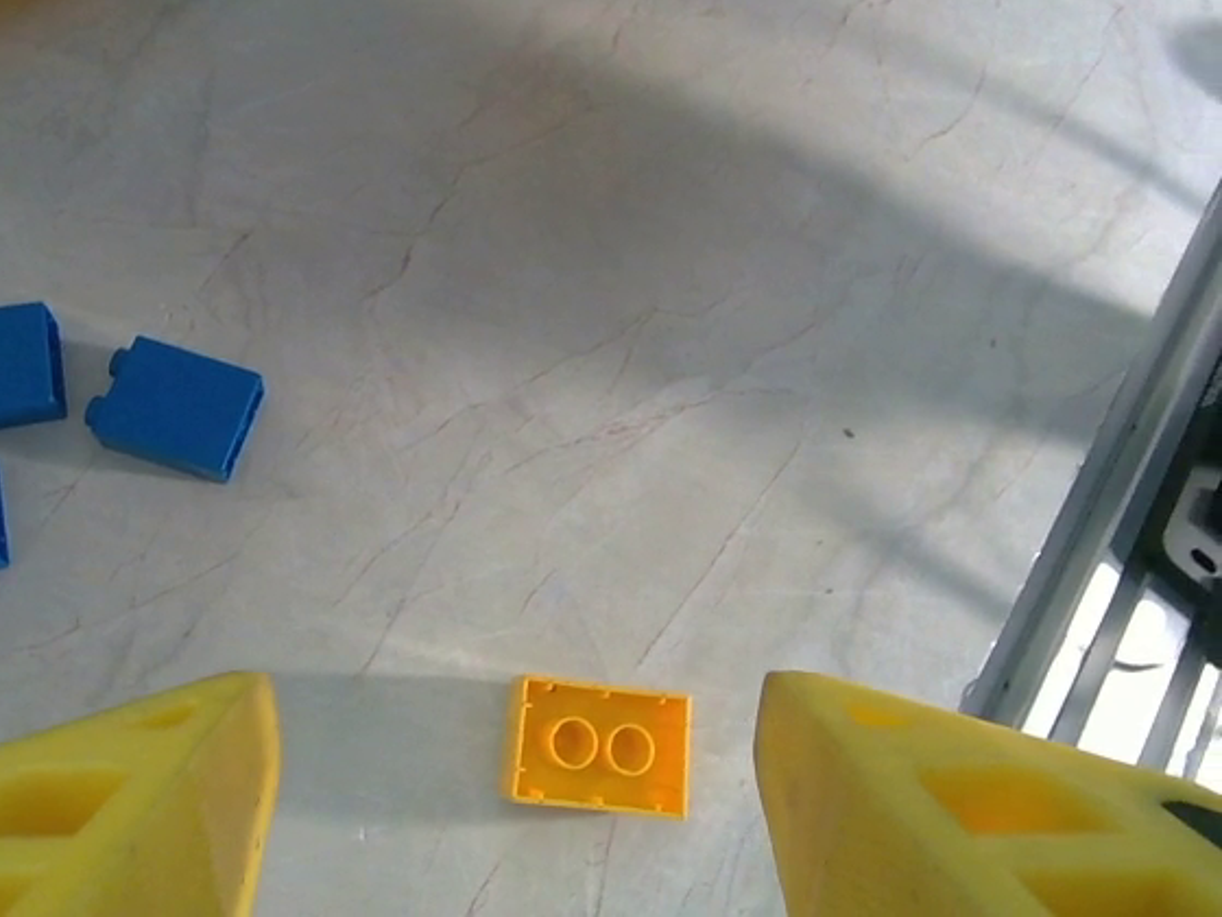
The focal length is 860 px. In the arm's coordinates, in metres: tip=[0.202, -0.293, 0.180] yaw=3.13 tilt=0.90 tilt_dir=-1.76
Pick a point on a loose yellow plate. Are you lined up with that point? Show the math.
Loose yellow plate: at (601, 747)
Going straight down, the gripper lands at: (392, 757)
Error right in the image: about 0.054 m
Error up in the image: about 0.002 m
Image right, in the arm's axes = (cos(yaw), sin(yaw)) = (cos(3.13), sin(3.13)) = (-1.000, 0.012)
Image up, in the arm's axes = (-sin(yaw), cos(yaw)) = (-0.012, -1.000)
Move = error right * image right + error up * image up = 0.054 * (-1.000, 0.012) + 0.002 * (-0.012, -1.000) = (-0.054, -0.001) m
Goal = tip + move = (0.202, -0.293) + (-0.054, -0.001) = (0.148, -0.294) m
Distance to move = sqrt((-0.054)^2 + (-0.001)^2) = 0.054 m
Lined up (within 0.02 m)? 0.054 >= 0.02, so no
